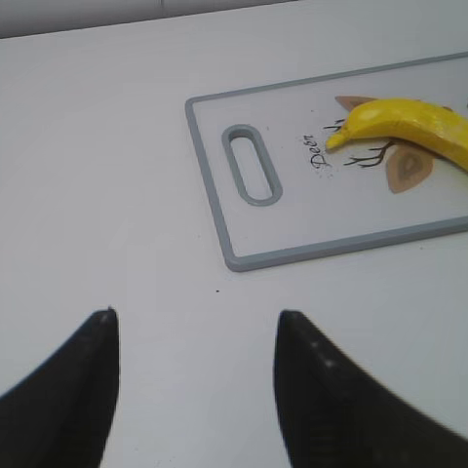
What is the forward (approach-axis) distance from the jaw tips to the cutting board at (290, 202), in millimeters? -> 304 millimeters
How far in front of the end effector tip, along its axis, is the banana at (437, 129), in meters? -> 0.33 meters
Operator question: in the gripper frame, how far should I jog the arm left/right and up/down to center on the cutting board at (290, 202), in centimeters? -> 9 centimeters to the right / 6 centimeters down
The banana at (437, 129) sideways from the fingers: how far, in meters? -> 0.22 meters to the right
